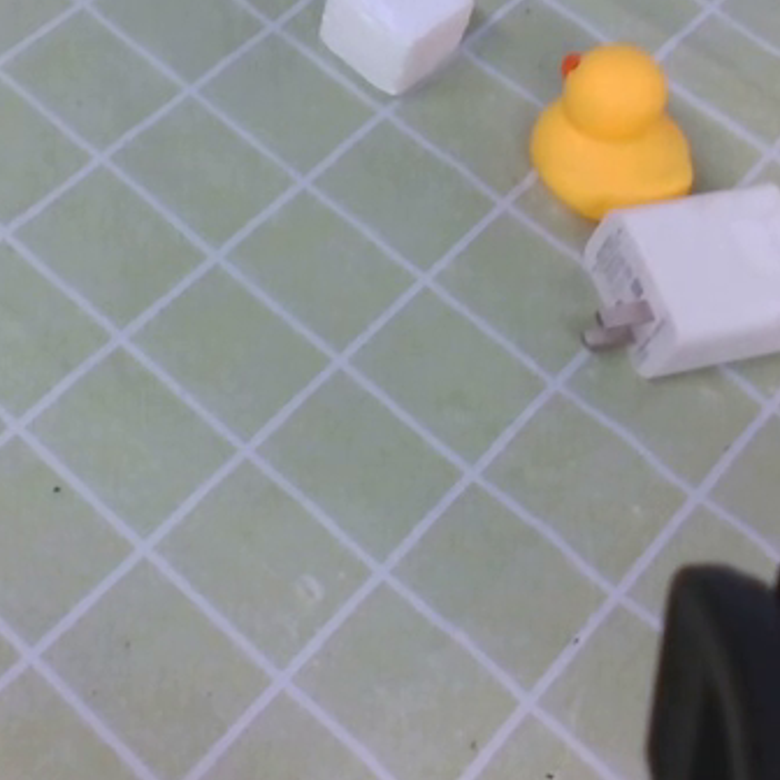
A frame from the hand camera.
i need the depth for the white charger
39.8 centimetres, roughly.
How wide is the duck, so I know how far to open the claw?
Somewhere near 4.1 centimetres.
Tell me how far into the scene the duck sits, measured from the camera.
About 42.6 centimetres from the camera.
